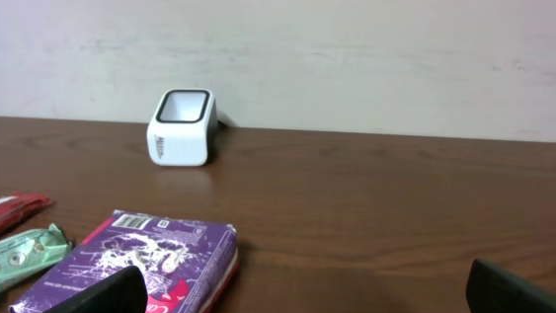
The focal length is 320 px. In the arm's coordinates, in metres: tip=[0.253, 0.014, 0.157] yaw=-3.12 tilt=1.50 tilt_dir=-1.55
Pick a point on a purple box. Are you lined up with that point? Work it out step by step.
Purple box: at (181, 251)
Spot straight below the gripper: below the picture
Offset right in the picture ≈ -0.094 m
Offset up in the picture ≈ 0.126 m
Picture right, in the arm's axes = (cos(yaw), sin(yaw)) = (cos(-3.12), sin(-3.12)) = (-1.000, -0.022)
Picture up, in the arm's axes = (-sin(yaw), cos(yaw)) = (0.022, -1.000)
Move = offset right × picture right + offset up × picture up = -0.094 × (-1.000, -0.022) + 0.126 × (0.022, -1.000) = (0.097, -0.124) m
New position = tip + move = (0.253, 0.014) + (0.097, -0.124) = (0.350, -0.110) m
Length of the move = √(0.097² + (-0.124)²) = 0.157 m
Lined up (within 0.02 m)? 0.157 ≥ 0.02, so no
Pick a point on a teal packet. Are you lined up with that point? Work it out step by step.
Teal packet: at (30, 251)
Spot straight below the gripper: below the picture
Offset right in the picture ≈ -0.248 m
Offset up in the picture ≈ 0.153 m
Picture right, in the arm's axes = (cos(yaw), sin(yaw)) = (cos(-3.12), sin(-3.12)) = (-1.000, -0.022)
Picture up, in the arm's axes = (-sin(yaw), cos(yaw)) = (0.022, -1.000)
Move = offset right × picture right + offset up × picture up = -0.248 × (-1.000, -0.022) + 0.153 × (0.022, -1.000) = (0.251, -0.148) m
New position = tip + move = (0.253, 0.014) + (0.251, -0.148) = (0.504, -0.134) m
Length of the move = √(0.251² + (-0.148)²) = 0.291 m
Lined up (within 0.02 m)? 0.291 ≥ 0.02, so no
